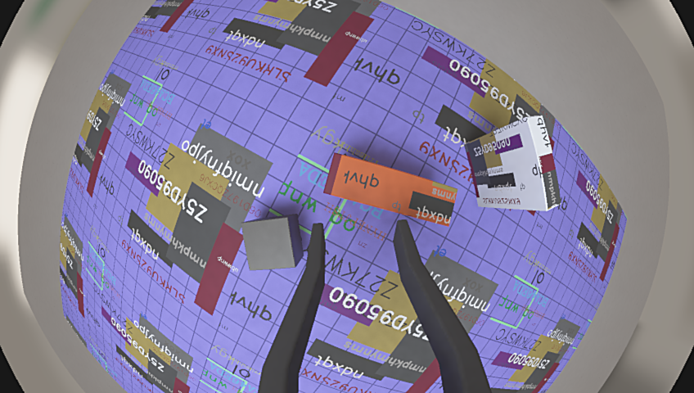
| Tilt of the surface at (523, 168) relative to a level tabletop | 90° |
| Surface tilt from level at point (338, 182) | 0° |
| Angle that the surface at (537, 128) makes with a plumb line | 90° |
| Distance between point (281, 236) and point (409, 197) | 4.3 inches |
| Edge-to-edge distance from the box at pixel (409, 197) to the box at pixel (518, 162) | 2.1 inches |
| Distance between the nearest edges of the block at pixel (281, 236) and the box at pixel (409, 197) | 1.5 inches |
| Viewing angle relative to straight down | 1° |
